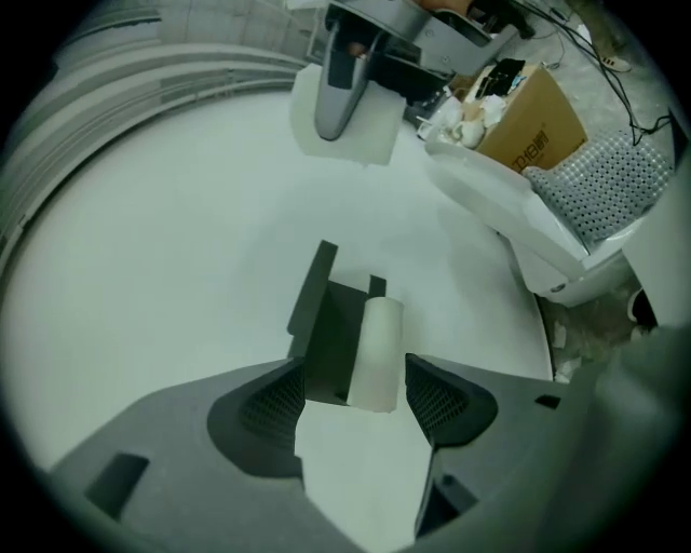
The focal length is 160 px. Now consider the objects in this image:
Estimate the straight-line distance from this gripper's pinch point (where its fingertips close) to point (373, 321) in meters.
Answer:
0.059

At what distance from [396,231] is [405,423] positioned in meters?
0.391

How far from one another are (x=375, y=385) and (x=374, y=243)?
0.901 ft

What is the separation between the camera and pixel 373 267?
0.309 metres

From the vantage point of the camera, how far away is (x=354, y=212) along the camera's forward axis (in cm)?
37.9

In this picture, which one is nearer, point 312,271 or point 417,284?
point 312,271

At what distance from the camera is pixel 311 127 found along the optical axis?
12.4cm

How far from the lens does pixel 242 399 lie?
0.125ft

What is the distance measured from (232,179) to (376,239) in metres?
0.380

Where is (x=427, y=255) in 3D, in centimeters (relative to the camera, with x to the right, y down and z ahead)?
(19.6, -5.3, 38.6)

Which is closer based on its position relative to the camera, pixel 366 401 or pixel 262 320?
pixel 366 401

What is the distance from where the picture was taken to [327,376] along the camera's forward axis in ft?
0.594

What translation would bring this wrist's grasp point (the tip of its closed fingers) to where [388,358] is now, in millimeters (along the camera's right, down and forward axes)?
(29, 24, 33)

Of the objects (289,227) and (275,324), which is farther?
(289,227)

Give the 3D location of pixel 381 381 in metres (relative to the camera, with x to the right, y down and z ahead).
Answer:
(0.029, 0.095, 0.130)

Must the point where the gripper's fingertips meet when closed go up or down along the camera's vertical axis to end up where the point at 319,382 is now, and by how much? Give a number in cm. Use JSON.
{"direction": "down", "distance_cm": 7.6}

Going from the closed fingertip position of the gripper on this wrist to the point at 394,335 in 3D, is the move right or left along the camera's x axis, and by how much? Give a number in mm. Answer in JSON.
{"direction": "right", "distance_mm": 38}

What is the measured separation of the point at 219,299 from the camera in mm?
193

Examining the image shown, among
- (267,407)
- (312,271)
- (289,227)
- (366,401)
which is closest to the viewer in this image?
(267,407)

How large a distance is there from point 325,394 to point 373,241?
292mm

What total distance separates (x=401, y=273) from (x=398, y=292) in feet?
0.147

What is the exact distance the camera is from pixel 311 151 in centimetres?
14.8

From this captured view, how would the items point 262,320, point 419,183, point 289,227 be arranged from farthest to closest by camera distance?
1. point 419,183
2. point 289,227
3. point 262,320

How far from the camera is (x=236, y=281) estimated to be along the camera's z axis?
0.214 m

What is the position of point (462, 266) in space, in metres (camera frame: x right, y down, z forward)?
(0.333, -0.030, 0.422)

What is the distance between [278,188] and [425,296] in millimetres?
414

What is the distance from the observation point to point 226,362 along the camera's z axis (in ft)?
0.525
